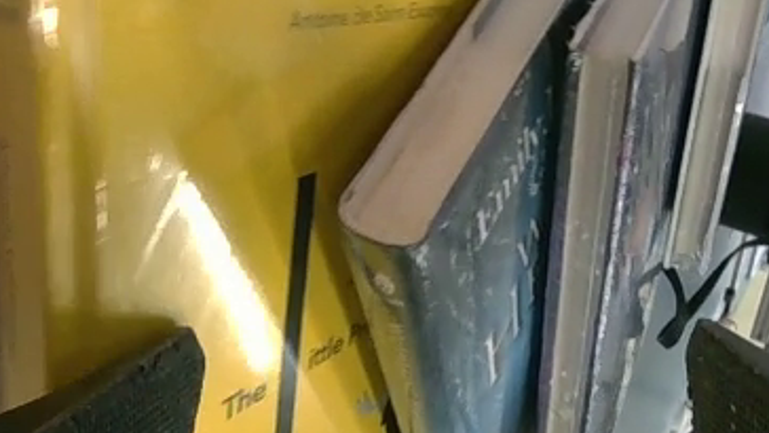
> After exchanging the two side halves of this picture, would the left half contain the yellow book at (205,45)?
no
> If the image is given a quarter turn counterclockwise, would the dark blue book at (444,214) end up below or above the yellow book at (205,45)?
above
